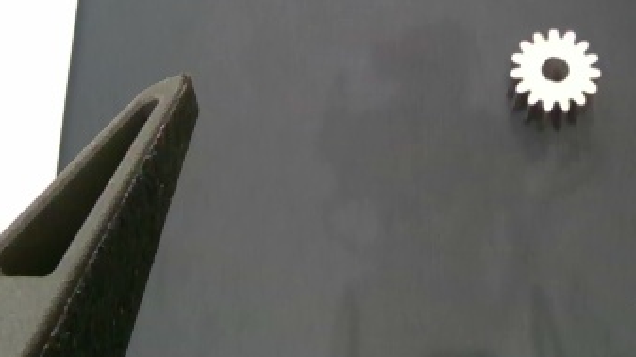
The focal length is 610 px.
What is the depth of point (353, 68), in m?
0.400
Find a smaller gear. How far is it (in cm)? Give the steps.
Position in the image: (557, 72)
Endpoints: (510, 71), (601, 71)
Size in the image = 601 − 510 = 91 px
Actual size ≈ 5.1 cm
Depth = focal length × actual size ÷ size in the image = 610 × 5.1 ÷ 91 = 34.2 cm
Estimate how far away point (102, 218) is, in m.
0.084
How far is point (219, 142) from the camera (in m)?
0.394
